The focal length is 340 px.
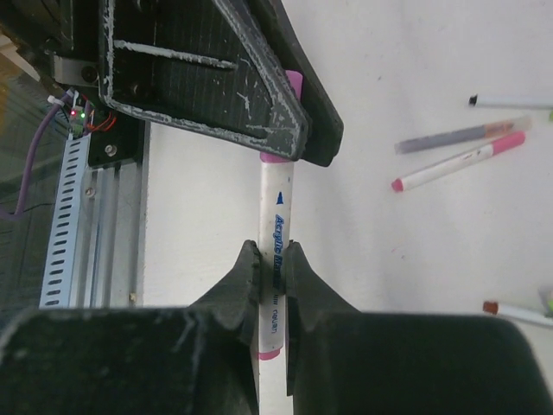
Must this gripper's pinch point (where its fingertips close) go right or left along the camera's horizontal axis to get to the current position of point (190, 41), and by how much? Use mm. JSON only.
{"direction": "left", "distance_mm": 29}

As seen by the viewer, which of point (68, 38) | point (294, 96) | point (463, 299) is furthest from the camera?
point (463, 299)

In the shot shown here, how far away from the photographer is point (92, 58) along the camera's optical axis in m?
0.13

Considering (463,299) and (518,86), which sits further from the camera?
(518,86)

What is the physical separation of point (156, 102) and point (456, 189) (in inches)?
10.68

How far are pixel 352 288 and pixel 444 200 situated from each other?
11.5 cm

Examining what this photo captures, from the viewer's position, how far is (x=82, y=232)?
38.1 centimetres

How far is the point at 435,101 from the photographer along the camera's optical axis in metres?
0.34

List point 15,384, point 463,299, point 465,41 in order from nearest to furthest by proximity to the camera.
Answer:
point 15,384
point 463,299
point 465,41

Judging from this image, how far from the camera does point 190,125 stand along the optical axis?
118 mm

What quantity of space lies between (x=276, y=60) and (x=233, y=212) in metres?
0.25

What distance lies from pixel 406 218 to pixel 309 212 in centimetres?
8.9

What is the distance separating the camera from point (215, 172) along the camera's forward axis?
1.199ft

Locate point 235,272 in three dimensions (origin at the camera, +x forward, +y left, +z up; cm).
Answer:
(10.6, 1.3, -2.0)

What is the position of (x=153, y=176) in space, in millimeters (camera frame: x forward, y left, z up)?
(382, 142, 38)

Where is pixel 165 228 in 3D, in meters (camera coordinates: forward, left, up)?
(0.356, 0.119, -0.020)

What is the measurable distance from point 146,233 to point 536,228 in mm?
365

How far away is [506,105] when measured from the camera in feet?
1.03

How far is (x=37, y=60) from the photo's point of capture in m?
0.31

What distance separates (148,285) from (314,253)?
171mm

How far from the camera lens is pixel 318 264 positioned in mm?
308

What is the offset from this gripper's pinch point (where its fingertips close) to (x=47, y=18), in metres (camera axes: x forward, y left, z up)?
(0.038, 0.128, 0.125)

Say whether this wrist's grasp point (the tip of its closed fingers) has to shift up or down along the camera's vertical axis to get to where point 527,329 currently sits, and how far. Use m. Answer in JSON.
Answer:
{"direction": "down", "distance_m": 0.074}

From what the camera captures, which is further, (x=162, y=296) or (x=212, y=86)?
(x=162, y=296)

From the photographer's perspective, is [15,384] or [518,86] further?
[518,86]

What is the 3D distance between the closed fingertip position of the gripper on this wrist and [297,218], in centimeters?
17.9

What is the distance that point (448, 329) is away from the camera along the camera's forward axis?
0.03 metres
